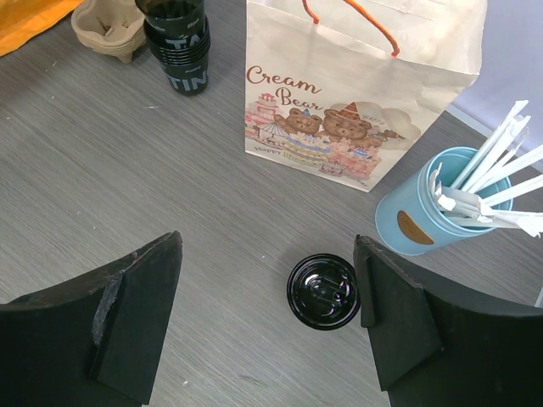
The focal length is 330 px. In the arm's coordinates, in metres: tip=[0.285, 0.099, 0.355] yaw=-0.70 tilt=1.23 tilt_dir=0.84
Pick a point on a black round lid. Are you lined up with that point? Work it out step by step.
Black round lid: at (321, 288)
Spot straight below the gripper: (249, 300)
Error right in the picture ~ 0.086 m
Error up in the picture ~ 0.010 m
Picture right, in the arm's axes = (cos(yaw), sin(yaw)) = (cos(-0.70), sin(-0.70)) = (0.765, -0.644)
Picture up, in the arm's axes = (-sin(yaw), cos(yaw)) = (0.644, 0.765)
Move = error right * picture right + error up * picture up = 0.086 * (0.765, -0.644) + 0.010 * (0.644, 0.765) = (0.072, -0.048) m
New position = tip + move = (0.285, 0.099) + (0.072, -0.048) = (0.357, 0.051) m
Length of the move = sqrt(0.072**2 + (-0.048)**2) = 0.087 m
Lined up (within 0.02 m)? 0.087 >= 0.02, so no
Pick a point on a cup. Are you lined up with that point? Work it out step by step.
Cup: at (411, 225)
Spot straight below the gripper: (249, 300)
Error right in the picture ~ 0.202 m
Error up in the picture ~ 0.088 m
Picture right, in the arm's axes = (cos(yaw), sin(yaw)) = (cos(-0.70), sin(-0.70)) = (0.765, -0.644)
Picture up, in the arm's axes = (-sin(yaw), cos(yaw)) = (0.644, 0.765)
Move = error right * picture right + error up * picture up = 0.202 * (0.765, -0.644) + 0.088 * (0.644, 0.765) = (0.211, -0.063) m
New position = tip + move = (0.285, 0.099) + (0.211, -0.063) = (0.496, 0.036) m
Length of the move = sqrt(0.211**2 + (-0.063)**2) = 0.220 m
Lined up (within 0.02 m)? 0.220 >= 0.02, so no
